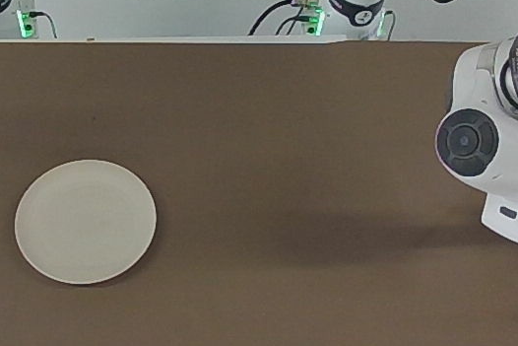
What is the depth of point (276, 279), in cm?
94.7
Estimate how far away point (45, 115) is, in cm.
113.2
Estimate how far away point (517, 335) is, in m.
0.90
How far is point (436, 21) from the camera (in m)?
2.06
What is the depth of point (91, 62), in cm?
121.3
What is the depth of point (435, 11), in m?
2.04
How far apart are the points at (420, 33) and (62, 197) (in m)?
1.60
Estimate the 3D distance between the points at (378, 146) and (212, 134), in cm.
30.3
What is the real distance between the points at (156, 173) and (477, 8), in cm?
153.1
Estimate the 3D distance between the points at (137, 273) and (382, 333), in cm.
37.9
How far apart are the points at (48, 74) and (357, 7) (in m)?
0.67
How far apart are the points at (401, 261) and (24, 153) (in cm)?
66.4
